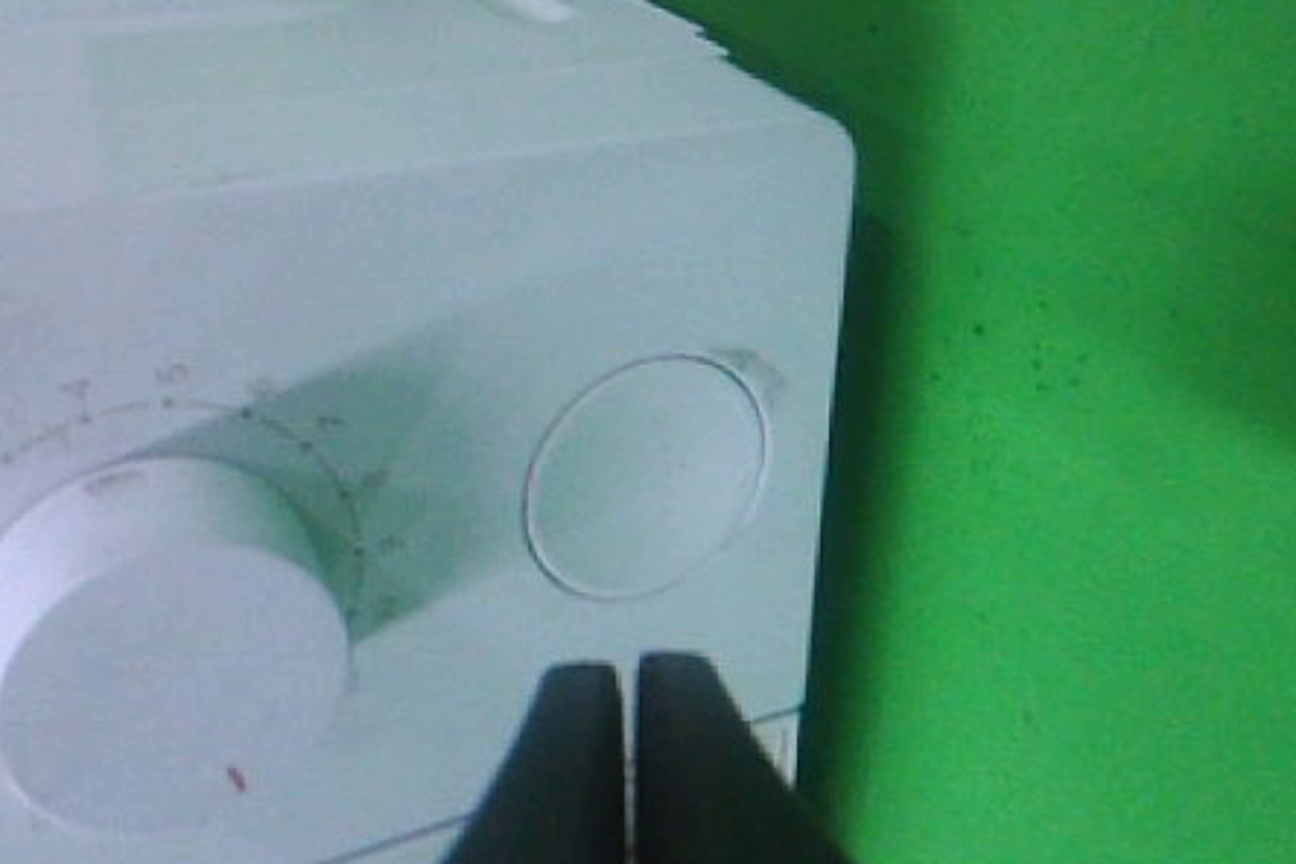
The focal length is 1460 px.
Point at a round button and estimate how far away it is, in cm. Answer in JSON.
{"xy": [652, 474], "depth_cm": 17.9}
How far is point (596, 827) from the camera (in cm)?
9.0
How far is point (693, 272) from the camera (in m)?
0.171
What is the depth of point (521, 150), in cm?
16.3
